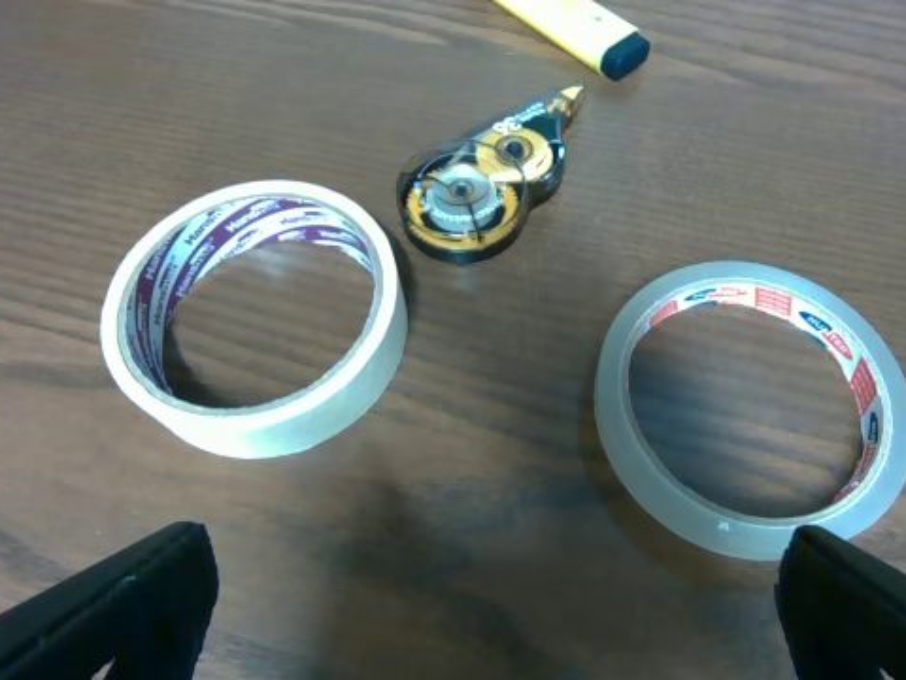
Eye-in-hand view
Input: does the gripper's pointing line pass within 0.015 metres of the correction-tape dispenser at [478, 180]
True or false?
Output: False.
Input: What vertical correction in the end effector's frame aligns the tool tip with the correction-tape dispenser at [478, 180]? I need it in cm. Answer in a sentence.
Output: For the arm to point straight at the correction-tape dispenser at [478, 180], its up/down shift in the gripper's frame is 3 centimetres up.
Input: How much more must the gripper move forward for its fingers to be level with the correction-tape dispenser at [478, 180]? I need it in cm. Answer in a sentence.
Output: The along-axis distance from the fingertips to the correction-tape dispenser at [478, 180] works out to 15 centimetres.
